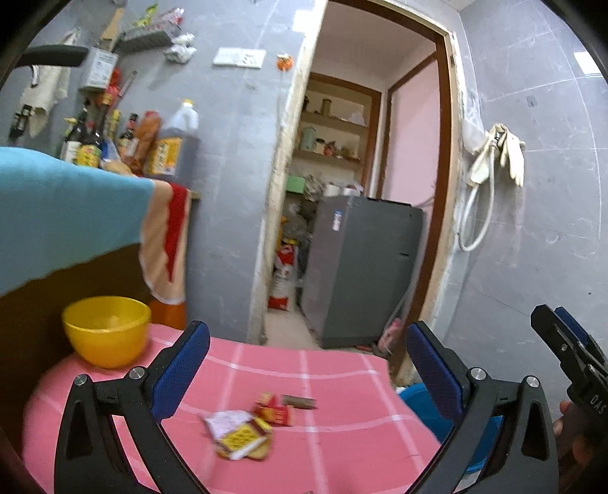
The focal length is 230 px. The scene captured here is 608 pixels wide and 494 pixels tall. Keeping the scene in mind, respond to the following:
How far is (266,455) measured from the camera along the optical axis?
166 mm

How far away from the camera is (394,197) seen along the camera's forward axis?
163.4 centimetres

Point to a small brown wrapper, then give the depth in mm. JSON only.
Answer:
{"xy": [300, 402], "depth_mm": 250}

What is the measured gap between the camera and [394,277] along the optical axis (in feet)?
4.077

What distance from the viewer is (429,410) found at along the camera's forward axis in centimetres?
41.1

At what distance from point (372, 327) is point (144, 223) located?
4.113 feet

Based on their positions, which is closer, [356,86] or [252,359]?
[252,359]

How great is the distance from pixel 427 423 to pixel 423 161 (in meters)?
1.401

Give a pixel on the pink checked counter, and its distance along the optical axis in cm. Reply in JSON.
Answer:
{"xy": [341, 380], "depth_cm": 31.0}

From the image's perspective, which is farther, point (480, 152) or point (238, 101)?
point (480, 152)

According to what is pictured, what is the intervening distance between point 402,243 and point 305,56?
1.037 m

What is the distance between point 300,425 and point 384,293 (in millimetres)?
1123

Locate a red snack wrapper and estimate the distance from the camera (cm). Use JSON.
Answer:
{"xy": [276, 410], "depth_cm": 21.1}

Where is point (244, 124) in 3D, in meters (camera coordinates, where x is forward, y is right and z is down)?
(0.624, -0.188, -0.407)

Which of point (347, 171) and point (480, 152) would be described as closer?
point (480, 152)

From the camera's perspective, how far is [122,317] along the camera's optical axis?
0.907 ft

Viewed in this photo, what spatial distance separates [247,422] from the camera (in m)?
0.169

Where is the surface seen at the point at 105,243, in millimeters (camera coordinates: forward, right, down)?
(242, -288, -19)

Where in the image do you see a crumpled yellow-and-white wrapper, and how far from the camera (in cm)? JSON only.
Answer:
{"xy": [239, 437], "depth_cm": 16.0}

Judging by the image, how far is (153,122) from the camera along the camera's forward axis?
456 mm

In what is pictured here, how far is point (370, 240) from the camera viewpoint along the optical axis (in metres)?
1.166
